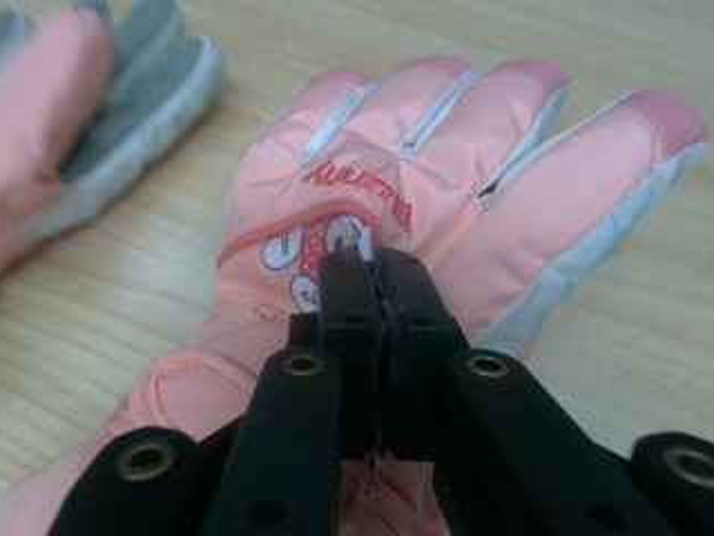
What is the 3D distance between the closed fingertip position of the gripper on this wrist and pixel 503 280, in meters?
0.035

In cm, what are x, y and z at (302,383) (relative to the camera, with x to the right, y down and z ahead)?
(-0.8, 1.6, 6.8)

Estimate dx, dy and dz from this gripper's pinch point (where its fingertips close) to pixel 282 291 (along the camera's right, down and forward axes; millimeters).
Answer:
(-21, 0, 25)

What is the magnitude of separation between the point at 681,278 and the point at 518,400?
0.605 feet

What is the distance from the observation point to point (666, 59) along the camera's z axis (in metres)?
0.292

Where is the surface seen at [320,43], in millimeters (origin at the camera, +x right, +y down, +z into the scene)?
(-20, -121, 261)

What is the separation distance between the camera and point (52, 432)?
0.146 meters

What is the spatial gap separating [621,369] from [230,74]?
0.216 m

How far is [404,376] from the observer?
0.257 ft

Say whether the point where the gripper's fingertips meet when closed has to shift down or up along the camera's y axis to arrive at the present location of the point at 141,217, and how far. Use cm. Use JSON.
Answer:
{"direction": "up", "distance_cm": 2.7}

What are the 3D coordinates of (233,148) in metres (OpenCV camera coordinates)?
(-0.056, -0.054, 0.214)

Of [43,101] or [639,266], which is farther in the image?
[639,266]

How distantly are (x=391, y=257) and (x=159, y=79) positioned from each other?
0.146m

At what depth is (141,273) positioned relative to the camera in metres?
0.178

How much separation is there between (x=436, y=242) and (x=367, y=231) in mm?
18

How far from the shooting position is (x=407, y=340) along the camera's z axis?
0.077m

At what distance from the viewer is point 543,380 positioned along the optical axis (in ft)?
0.588

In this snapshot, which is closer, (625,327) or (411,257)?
(411,257)

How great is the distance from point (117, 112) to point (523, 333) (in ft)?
0.552

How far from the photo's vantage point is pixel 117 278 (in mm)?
176

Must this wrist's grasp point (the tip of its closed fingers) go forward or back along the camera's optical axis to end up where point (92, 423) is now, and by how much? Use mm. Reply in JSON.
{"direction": "forward", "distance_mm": 37}

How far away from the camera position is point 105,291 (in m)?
0.172

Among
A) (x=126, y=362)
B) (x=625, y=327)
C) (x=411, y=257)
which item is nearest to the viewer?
(x=411, y=257)

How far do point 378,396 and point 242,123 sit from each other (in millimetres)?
177

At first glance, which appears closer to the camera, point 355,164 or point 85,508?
point 85,508

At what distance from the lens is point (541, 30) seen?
0.292 meters

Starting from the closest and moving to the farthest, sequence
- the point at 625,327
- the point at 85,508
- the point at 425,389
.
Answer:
the point at 85,508
the point at 425,389
the point at 625,327
